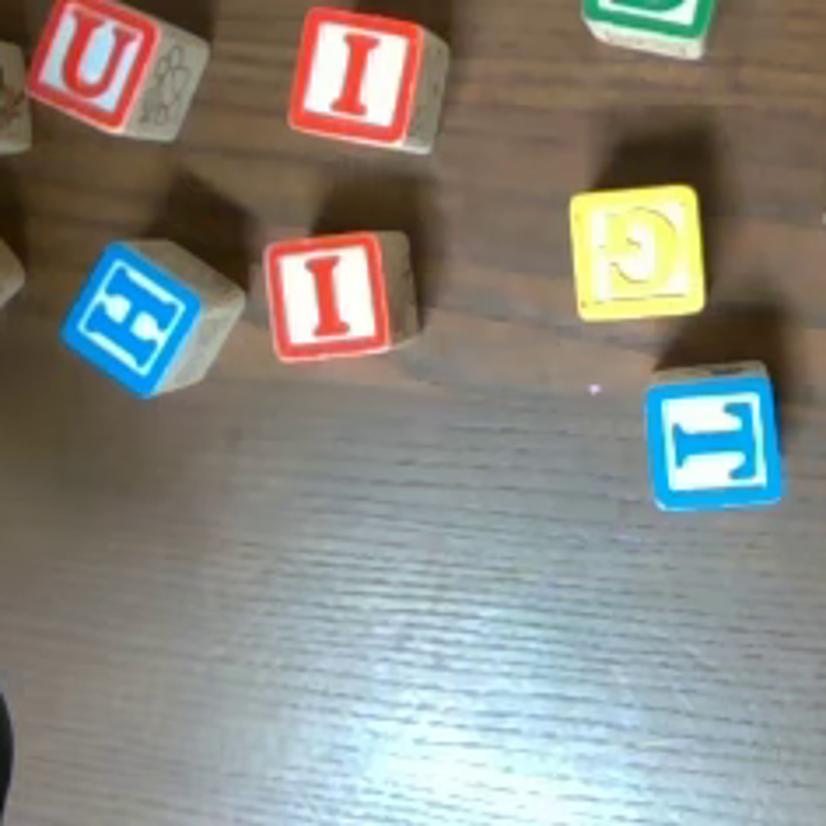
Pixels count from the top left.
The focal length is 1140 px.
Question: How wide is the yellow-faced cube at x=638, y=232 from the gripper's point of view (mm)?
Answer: 30

